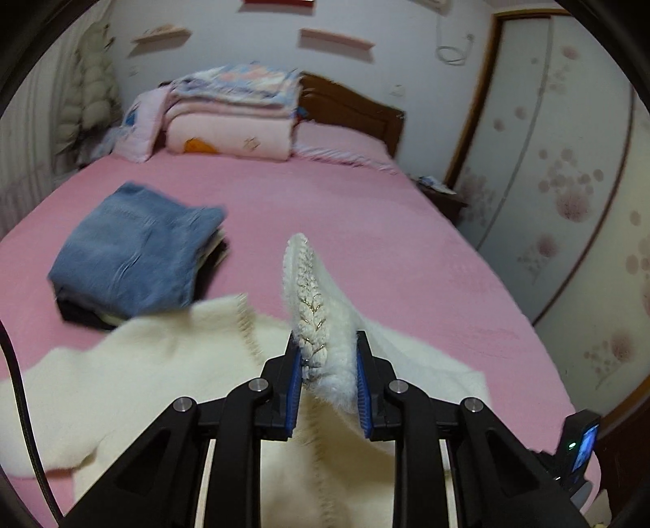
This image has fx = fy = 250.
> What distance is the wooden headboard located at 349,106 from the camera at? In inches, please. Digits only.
54.2
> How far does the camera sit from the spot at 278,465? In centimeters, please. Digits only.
21.0
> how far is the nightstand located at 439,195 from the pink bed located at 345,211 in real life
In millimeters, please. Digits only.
1059
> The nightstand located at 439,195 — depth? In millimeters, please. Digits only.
1500
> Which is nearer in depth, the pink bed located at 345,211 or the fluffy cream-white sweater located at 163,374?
fluffy cream-white sweater
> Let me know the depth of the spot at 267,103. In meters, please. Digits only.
0.893
